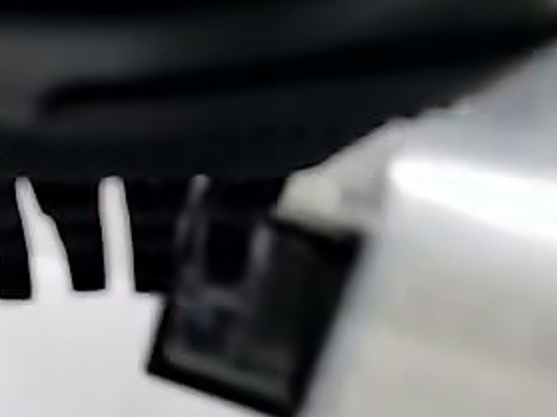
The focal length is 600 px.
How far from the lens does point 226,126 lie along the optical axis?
6.6 cm

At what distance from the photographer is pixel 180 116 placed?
0.06 m

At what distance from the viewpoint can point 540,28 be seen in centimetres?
6.1

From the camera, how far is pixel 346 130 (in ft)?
0.23

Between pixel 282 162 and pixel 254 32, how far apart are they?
0.02 metres

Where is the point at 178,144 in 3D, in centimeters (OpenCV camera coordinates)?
(-1.1, -0.7, 6.9)

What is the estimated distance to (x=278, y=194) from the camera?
153mm

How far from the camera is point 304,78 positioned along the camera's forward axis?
6.0 cm

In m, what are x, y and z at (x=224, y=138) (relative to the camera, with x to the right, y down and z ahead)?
(-0.006, -0.008, 0.069)

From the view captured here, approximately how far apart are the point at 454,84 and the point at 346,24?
0.045 feet

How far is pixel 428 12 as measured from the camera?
56 mm

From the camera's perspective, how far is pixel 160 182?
5.48 inches

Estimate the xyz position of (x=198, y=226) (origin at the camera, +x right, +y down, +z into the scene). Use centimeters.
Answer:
(-2.1, 0.5, 16.3)

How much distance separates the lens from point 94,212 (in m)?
0.14
